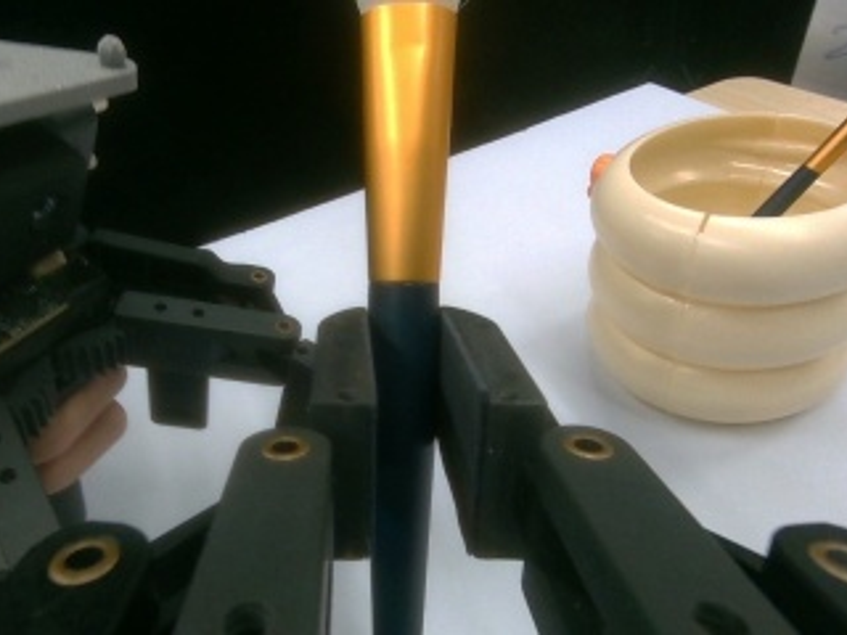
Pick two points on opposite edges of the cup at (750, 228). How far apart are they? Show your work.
Actual size ≈ 12.8 cm
Endpoints: (745, 422), (753, 115)
Size in pixels = √((753 - 745)² + (422 - 115)²) = 307 px
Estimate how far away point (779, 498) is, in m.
0.214
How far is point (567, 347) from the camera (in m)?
0.292
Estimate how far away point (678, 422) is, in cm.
24.7
